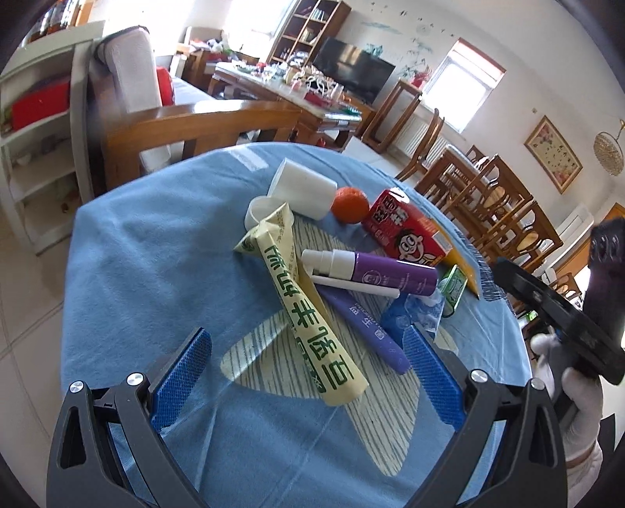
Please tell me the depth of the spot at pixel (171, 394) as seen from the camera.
0.073 m
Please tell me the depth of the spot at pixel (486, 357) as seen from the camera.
0.212 m
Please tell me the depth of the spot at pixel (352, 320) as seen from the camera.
0.160 m
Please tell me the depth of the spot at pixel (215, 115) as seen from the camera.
0.642 m
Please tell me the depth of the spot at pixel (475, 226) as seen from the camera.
1.637 m
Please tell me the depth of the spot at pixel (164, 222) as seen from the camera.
0.138 m
